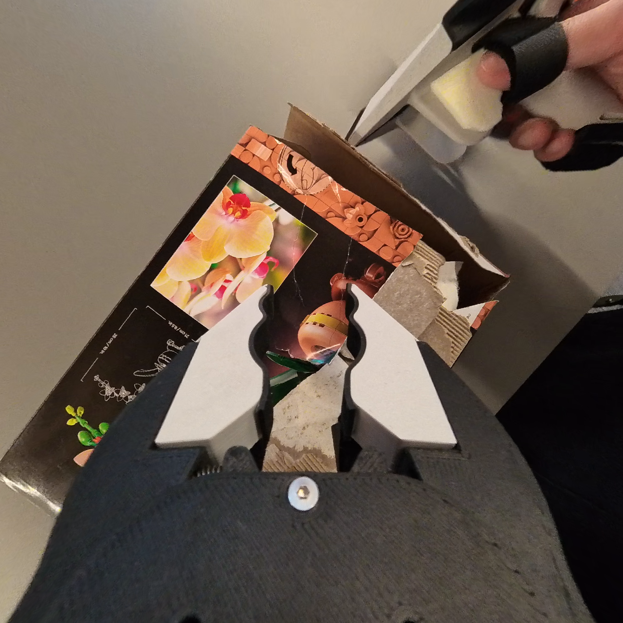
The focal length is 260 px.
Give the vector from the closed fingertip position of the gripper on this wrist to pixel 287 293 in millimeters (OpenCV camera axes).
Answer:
(-14, 4, 1)

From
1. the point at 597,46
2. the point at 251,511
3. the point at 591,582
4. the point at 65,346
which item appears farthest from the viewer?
the point at 65,346

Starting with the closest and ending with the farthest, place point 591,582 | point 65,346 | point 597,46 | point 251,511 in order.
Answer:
1. point 251,511
2. point 597,46
3. point 591,582
4. point 65,346

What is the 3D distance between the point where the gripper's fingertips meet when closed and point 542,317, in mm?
222

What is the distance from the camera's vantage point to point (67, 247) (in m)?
0.217

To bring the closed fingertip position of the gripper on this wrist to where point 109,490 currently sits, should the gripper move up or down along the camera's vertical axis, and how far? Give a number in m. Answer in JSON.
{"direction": "down", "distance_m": 0.052}

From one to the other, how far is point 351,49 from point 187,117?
0.157m

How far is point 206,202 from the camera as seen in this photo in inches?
6.26

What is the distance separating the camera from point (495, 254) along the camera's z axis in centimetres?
23.3

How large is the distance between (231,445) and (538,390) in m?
0.271

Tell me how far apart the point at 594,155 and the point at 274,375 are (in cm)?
23.0

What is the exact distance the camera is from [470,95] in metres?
0.142

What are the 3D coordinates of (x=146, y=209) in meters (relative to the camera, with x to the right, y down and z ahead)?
(-0.139, -0.086, 0.221)

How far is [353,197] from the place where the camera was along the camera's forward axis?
0.158 meters

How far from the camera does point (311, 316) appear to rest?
15.2cm

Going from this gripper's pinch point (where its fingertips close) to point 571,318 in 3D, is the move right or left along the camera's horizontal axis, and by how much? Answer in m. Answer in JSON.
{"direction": "right", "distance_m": 0.233}

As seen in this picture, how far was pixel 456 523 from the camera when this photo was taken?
46mm

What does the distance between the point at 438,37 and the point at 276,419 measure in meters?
0.217

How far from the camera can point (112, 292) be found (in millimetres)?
218

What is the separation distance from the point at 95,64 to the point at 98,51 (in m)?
0.012

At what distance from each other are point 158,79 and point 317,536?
1.061ft

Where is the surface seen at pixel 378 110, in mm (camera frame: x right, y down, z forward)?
(39, -117, 153)

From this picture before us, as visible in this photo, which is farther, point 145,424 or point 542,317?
point 542,317

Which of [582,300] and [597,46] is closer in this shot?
[597,46]

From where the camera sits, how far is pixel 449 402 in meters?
0.072

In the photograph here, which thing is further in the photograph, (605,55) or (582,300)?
(582,300)

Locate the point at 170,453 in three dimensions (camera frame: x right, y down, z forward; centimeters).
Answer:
(-3.3, 3.3, 6.1)
